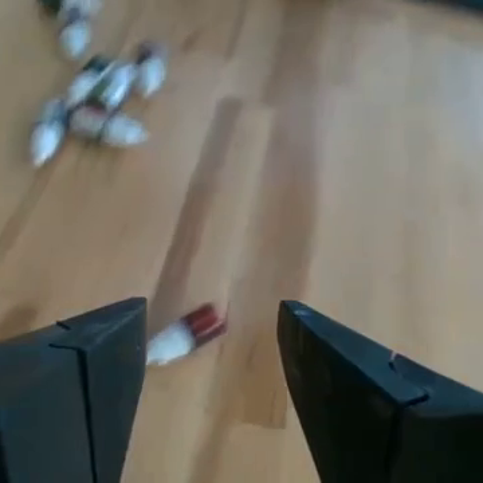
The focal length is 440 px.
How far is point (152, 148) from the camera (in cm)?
30.3
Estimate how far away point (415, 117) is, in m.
0.35
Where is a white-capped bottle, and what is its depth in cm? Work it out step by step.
Position in the image: (102, 125)
Opposite edges: (72, 113), (145, 139)
Size in pixels = sqrt((145 - 72)^2 + (139 - 113)^2) = 77 px
Real size ≈ 5.1 cm
Distance = focal length * real size / size in pixels = 440 * 5.1 / 77 = 29.1 cm
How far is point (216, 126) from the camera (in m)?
0.32
